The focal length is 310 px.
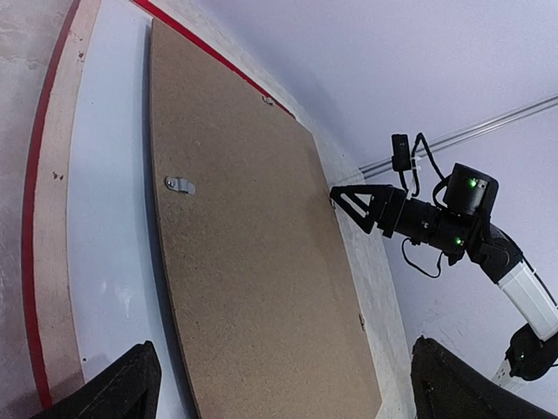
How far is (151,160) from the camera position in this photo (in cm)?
17.1

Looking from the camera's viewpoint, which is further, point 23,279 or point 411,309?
point 411,309

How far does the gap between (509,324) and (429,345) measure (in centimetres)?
87.0

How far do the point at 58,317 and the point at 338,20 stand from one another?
498mm

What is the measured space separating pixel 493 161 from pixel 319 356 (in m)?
0.862

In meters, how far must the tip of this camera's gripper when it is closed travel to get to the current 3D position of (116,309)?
0.083

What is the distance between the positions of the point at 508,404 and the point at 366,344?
0.340m

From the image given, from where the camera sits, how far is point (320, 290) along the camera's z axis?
0.966 feet

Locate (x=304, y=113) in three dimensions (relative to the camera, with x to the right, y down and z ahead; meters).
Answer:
(0.048, -0.186, 0.571)

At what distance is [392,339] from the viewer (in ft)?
1.975

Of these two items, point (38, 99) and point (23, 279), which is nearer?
point (23, 279)

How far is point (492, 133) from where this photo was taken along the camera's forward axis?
31.21 inches

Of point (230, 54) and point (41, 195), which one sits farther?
point (230, 54)

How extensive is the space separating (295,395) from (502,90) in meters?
0.873

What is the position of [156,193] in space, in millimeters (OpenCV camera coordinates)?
(-69, -9, 163)

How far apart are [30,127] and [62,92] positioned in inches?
0.97

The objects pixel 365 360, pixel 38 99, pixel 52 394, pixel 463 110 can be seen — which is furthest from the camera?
pixel 463 110

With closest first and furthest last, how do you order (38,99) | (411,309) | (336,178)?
(38,99) < (336,178) < (411,309)

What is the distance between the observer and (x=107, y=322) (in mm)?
118

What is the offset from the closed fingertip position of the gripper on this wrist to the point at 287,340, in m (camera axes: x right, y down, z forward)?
(0.004, 0.046, 0.123)

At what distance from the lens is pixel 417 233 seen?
1.330 ft

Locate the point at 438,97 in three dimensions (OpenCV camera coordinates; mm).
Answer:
(384, -273, 647)

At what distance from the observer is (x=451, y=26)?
0.439 m

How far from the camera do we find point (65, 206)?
10.9cm

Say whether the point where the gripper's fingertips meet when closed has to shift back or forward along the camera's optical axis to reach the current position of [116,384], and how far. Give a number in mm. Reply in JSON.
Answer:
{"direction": "back", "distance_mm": 27}

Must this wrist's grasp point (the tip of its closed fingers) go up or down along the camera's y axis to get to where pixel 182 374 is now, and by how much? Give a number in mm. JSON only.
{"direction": "down", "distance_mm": 33}

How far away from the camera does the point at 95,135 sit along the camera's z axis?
14.4 cm
